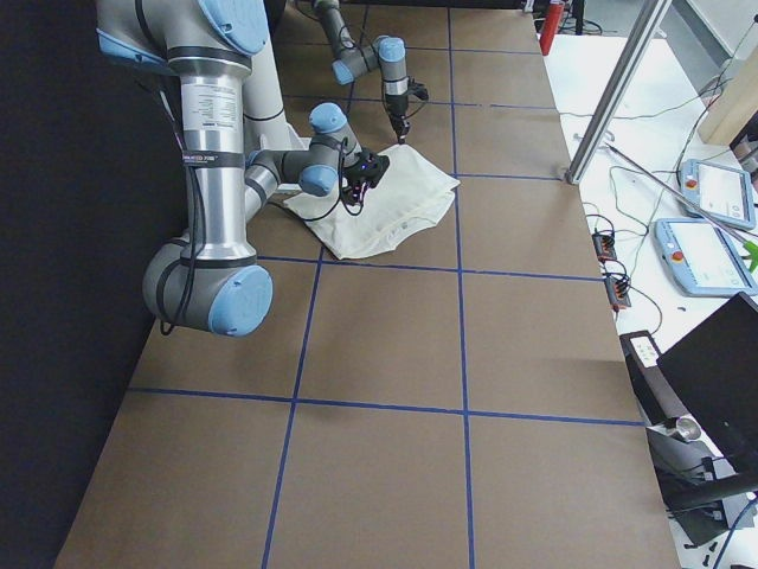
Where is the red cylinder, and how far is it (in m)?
(554, 17), 1.966 m
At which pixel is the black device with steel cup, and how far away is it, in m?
(694, 479), 0.978 m
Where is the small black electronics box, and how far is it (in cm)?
(603, 243), 137.7 cm
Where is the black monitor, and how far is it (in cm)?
(712, 371), 86.8 cm
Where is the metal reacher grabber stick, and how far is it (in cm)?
(742, 229), 144.9 cm
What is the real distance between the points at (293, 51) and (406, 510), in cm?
182.6
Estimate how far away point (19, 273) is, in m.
0.752
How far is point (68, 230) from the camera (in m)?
0.862
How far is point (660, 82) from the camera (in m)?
1.966
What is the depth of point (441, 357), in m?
1.085
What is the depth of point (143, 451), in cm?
95.5
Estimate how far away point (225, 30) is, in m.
0.578
